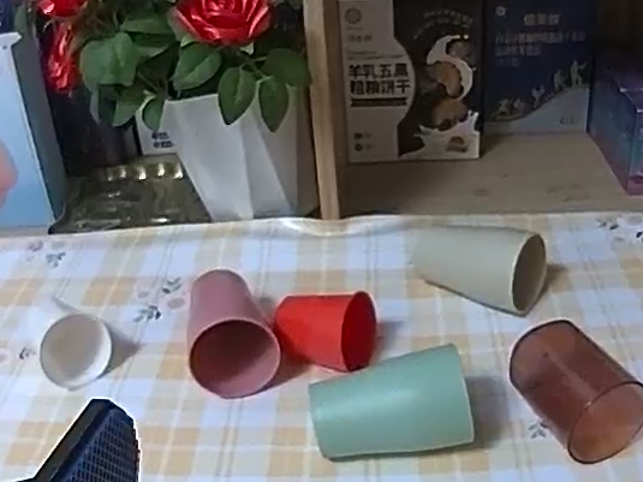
Input: Approaching the pink cup at pixel [234, 356] to sweep it over to the green cup at pixel [409, 404]: come at it from the left or right, in camera terms?
1: left
2: right
Output: 1
Input: If this photo were rotated 90 degrees clockwise, would the green cup at pixel [409, 404] be above or below the pink cup at pixel [234, 356]?
1: above
2: below
Output: 2
